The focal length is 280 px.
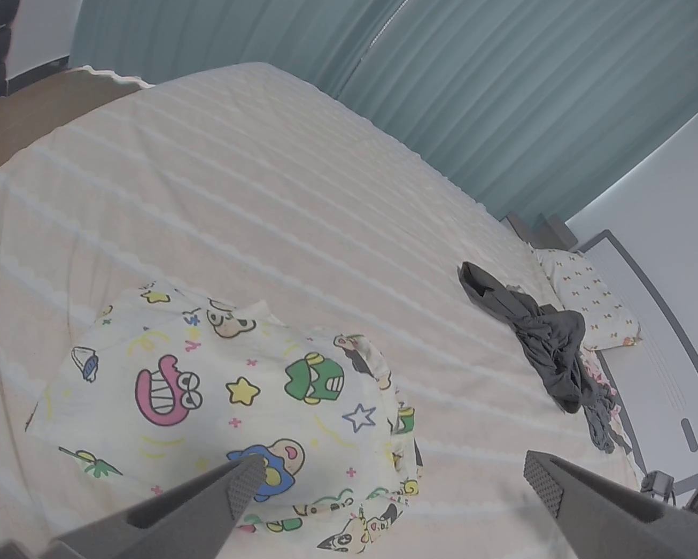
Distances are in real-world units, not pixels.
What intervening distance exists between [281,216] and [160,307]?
0.851ft

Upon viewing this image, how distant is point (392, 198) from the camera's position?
70.5cm

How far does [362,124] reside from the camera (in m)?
1.050

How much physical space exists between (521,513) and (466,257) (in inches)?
24.40

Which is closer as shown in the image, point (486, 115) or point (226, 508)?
point (226, 508)

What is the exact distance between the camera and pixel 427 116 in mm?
1312

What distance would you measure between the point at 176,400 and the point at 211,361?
0.037 metres

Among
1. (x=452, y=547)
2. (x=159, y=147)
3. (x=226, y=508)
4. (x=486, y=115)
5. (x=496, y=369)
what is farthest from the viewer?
(x=486, y=115)

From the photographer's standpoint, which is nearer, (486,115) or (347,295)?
(347,295)

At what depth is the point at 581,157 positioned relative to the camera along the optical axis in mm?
1311

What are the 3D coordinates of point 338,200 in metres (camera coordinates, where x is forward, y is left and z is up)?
(0.549, 0.022, 0.156)

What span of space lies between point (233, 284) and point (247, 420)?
6.65 inches

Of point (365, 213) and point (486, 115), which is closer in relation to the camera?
point (365, 213)

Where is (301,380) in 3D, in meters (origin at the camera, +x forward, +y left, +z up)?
(0.205, 0.038, -0.076)

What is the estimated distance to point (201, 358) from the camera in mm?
188

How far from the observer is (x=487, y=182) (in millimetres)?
1527

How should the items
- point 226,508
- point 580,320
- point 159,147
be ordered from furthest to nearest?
point 580,320, point 159,147, point 226,508

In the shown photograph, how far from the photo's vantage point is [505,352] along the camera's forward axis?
52.3 cm

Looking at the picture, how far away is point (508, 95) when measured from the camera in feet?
3.831

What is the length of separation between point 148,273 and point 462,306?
533 mm

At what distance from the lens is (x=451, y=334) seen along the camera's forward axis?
46.3cm

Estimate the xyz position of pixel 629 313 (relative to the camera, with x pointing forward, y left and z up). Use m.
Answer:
(0.946, -1.380, -0.114)

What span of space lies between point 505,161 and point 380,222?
131.5 cm
